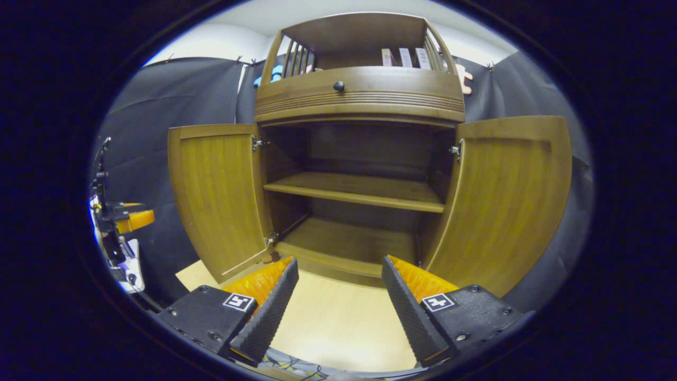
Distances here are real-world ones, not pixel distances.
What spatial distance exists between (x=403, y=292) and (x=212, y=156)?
42.8 cm

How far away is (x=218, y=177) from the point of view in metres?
0.32

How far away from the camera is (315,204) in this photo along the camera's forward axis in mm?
750

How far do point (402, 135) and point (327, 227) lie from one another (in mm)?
498

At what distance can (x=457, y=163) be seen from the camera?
0.25 meters

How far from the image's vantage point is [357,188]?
1.431ft

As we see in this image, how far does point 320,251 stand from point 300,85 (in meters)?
0.55

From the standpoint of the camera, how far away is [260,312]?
0.06 metres

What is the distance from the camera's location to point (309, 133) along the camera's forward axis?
0.62 meters

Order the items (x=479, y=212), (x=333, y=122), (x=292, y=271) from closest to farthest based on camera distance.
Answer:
1. (x=292, y=271)
2. (x=479, y=212)
3. (x=333, y=122)

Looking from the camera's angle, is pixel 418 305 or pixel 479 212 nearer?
pixel 418 305

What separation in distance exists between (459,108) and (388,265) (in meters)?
0.32

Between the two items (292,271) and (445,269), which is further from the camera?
(445,269)

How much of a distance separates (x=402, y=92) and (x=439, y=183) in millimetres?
274

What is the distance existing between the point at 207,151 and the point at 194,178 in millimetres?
75

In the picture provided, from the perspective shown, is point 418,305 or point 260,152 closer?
point 418,305

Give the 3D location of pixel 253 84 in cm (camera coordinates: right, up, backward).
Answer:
(-49.8, 72.2, -67.8)

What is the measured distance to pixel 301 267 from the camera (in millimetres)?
552

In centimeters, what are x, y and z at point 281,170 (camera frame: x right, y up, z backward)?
(-18.8, 9.1, -52.3)

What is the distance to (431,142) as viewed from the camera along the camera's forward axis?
493 mm

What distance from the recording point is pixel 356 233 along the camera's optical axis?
0.65 meters

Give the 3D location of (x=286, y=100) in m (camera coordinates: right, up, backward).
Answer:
(-0.123, 0.252, -0.326)

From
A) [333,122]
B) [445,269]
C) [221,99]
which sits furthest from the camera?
[221,99]
